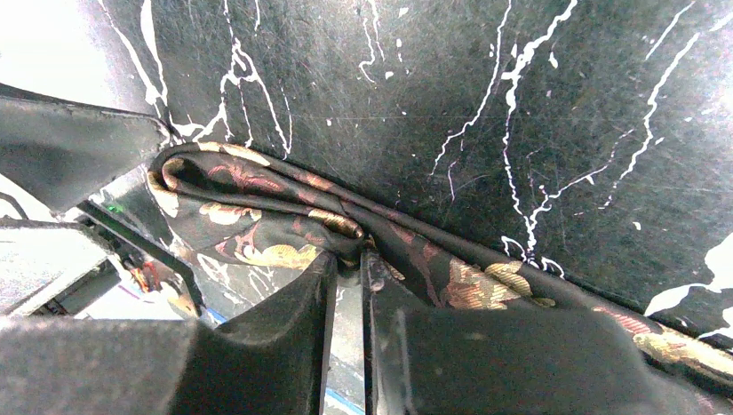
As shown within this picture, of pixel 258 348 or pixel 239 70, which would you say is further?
pixel 239 70

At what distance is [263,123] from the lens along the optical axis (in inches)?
5.65

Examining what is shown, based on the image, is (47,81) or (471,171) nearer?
(471,171)

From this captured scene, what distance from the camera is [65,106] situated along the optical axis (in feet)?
0.53

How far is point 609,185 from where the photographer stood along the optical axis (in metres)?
0.09

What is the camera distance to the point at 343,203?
0.14 meters

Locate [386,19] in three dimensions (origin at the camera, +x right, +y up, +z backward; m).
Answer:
(0.005, 0.047, -0.097)

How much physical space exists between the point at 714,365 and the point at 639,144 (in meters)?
0.07

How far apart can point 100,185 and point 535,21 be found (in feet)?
0.65

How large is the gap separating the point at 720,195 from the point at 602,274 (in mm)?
35

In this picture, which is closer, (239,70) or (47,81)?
(239,70)

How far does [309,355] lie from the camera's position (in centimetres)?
9.4

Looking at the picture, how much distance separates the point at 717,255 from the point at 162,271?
1.081 feet

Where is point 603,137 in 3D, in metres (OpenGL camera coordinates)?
(0.054, 0.016, -0.087)

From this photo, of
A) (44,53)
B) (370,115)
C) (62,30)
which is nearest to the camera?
(370,115)

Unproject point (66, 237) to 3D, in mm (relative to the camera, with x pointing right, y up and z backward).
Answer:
(-89, -9, -113)

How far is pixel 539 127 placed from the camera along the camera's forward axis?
0.09 metres

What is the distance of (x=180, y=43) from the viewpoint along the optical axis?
0.462 feet

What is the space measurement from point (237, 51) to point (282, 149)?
0.04 m

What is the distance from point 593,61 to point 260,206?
0.11 metres

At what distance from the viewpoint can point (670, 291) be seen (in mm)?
101

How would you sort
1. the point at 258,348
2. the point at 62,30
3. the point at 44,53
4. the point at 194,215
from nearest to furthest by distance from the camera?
the point at 258,348
the point at 194,215
the point at 62,30
the point at 44,53

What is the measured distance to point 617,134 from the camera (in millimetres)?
85
